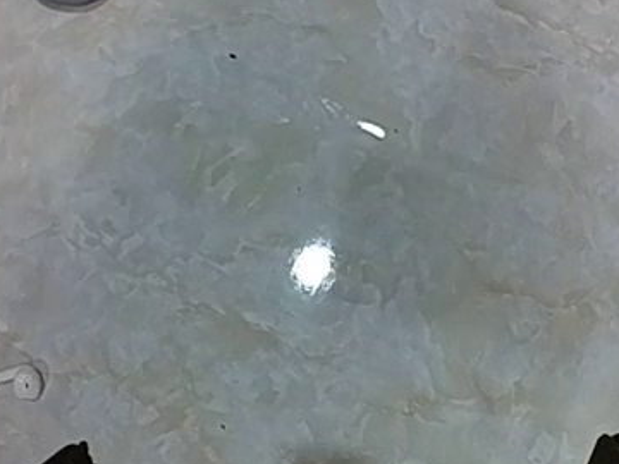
### If I'm looking through this camera, how far away is the surface at (x=612, y=291)? A rough figure will do.
around 12 inches

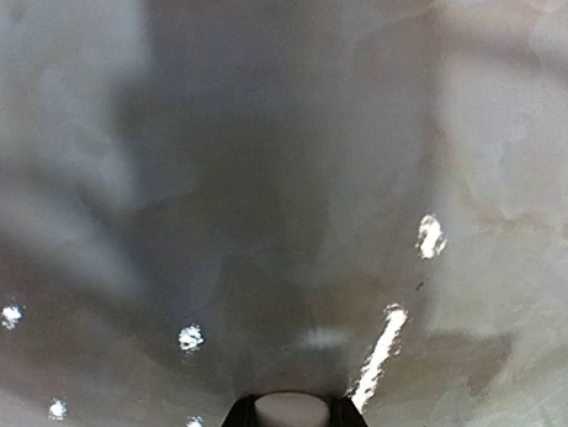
### If I'm looking through this camera, how far away is the surface at (x=216, y=125)? A rough figure will do.
around 2 inches

